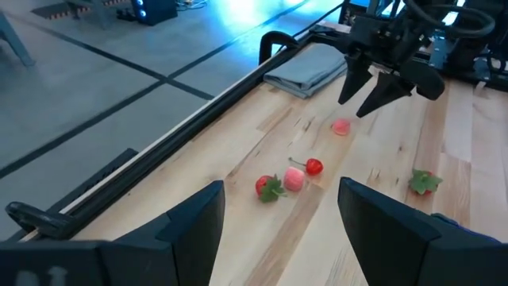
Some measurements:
Going sideways from the right border of the picture to the black rail seen at column 237, row 87, would the path cross the cherry seen at column 314, row 166's horizontal position? Yes
A list sorted from nearest to farthest from the camera puts the strawberry seen at column 268, row 188 before the black rail seen at column 237, row 87. Is that order wrong or correct? Correct
If a pointer landed on the cherry seen at column 314, row 166 when it was meant for the black rail seen at column 237, row 87, which direction would correct it, left or right? Left
